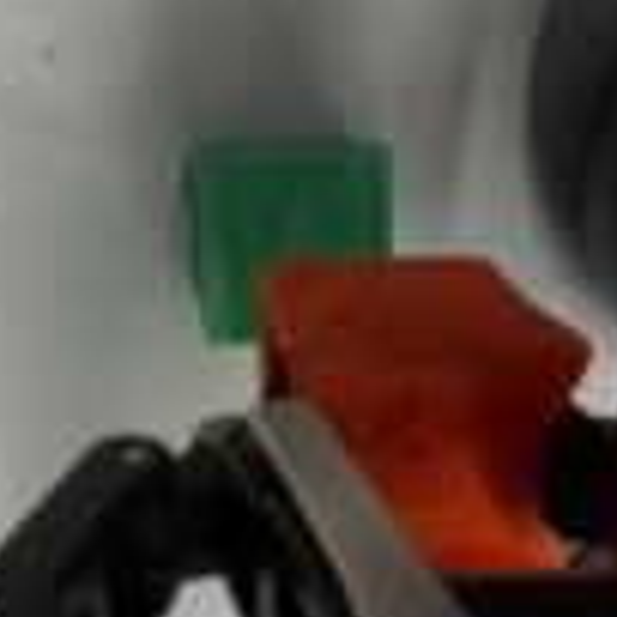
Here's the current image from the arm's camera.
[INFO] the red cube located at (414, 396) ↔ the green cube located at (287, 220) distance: 9 cm
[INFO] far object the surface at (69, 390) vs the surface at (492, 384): the surface at (69, 390)
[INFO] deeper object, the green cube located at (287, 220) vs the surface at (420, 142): the surface at (420, 142)
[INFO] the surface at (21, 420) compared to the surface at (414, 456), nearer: the surface at (414, 456)
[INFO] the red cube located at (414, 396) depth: 13 cm
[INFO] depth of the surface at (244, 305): 21 cm
